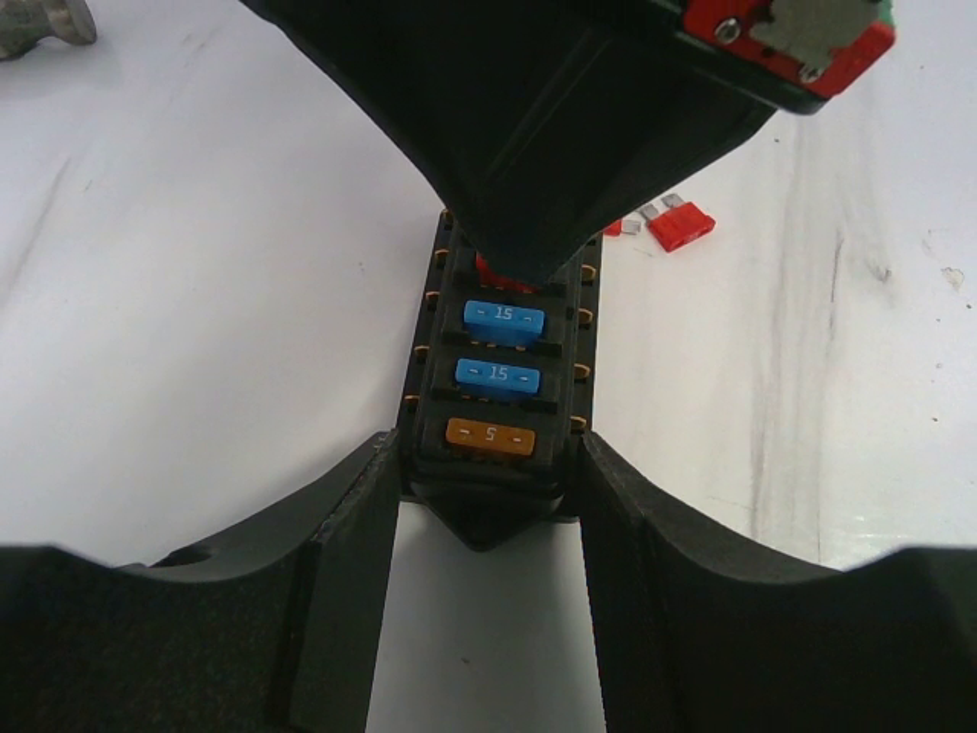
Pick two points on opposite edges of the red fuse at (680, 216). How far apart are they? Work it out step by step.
Actual size ≈ 1.7 cm
Edges: (652, 232), (698, 208)
Size in pixels = √((698 − 652)² + (232 − 208)²) = 52 px
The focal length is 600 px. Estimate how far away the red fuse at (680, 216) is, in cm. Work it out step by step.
Depth = focal length × actual size ÷ size in pixels = 600 × 1.7 ÷ 52 = 19.6 cm
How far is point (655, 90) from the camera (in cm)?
8.7
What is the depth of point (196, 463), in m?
0.16
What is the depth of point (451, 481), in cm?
13.1
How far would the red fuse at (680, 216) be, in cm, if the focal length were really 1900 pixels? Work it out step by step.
Depth = focal length × actual size ÷ size in pixels = 1900 × 1.7 ÷ 52 = 62.1 cm
